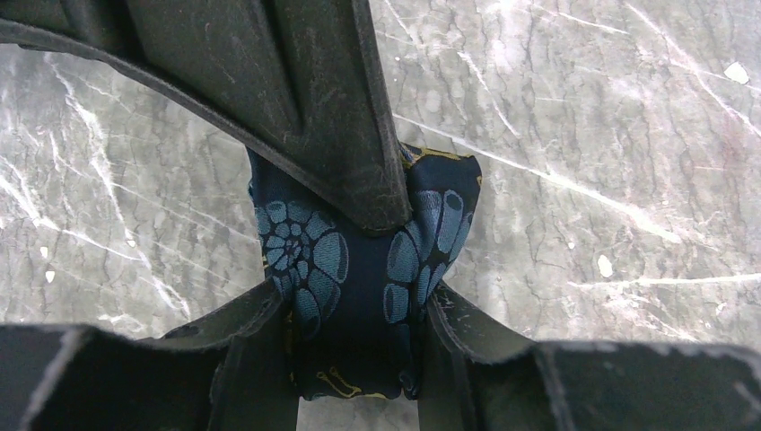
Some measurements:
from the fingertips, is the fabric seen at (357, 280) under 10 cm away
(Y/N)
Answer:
Y
